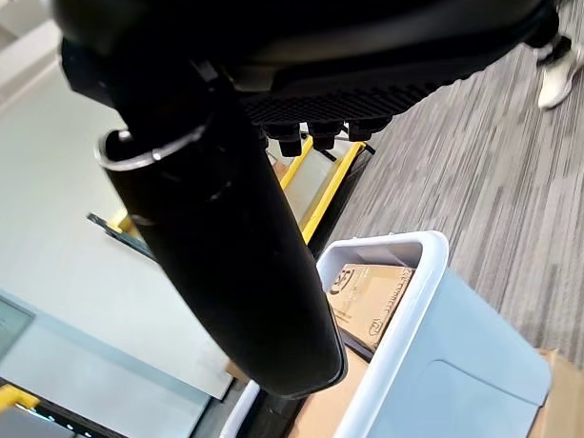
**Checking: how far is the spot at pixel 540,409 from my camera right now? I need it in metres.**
0.373 m

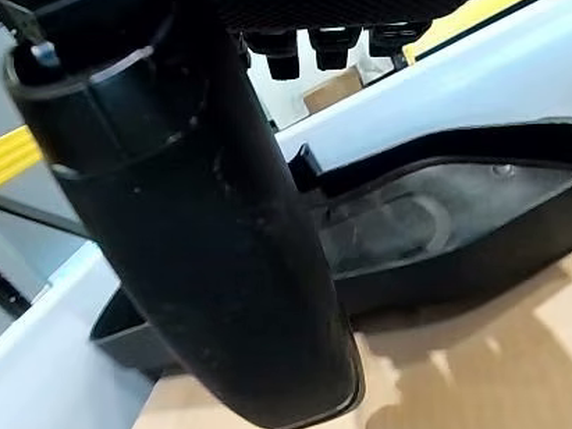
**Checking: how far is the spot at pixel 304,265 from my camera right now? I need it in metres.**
0.063 m

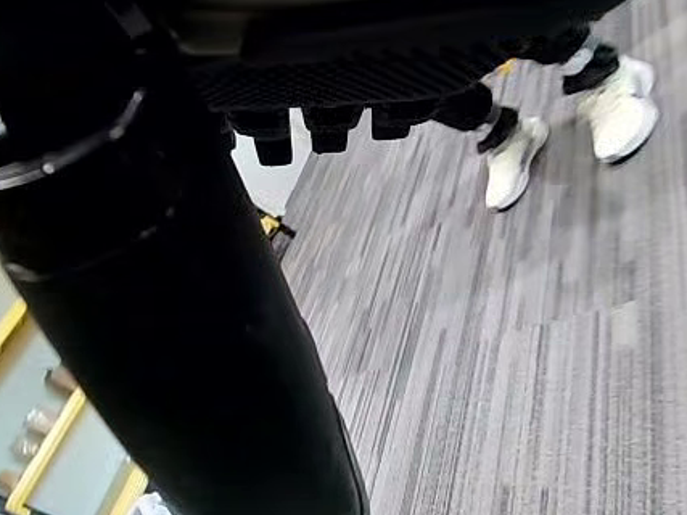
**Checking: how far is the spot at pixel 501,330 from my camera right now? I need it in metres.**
1.052 m

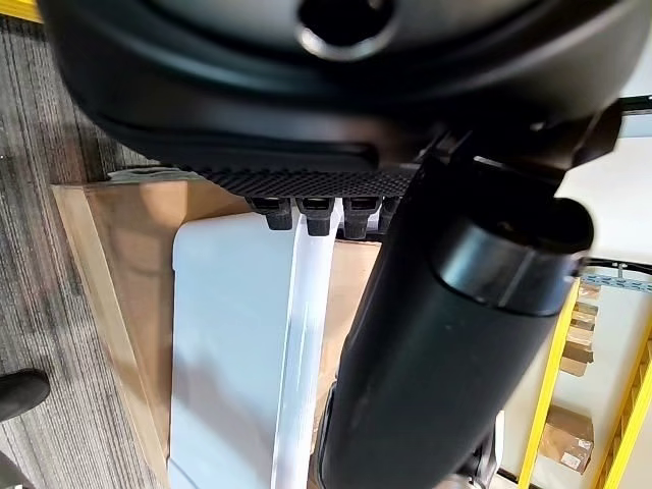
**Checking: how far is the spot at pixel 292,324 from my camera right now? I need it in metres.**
0.250 m

